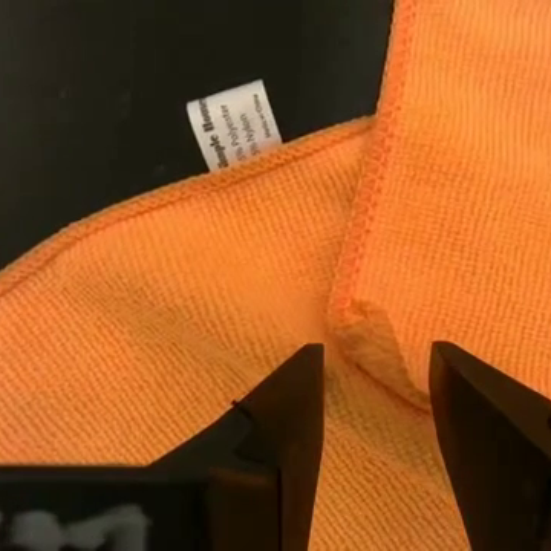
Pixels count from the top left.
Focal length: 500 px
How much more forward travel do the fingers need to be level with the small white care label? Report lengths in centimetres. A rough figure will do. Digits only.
4
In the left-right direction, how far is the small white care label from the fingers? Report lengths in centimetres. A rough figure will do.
4 to the left
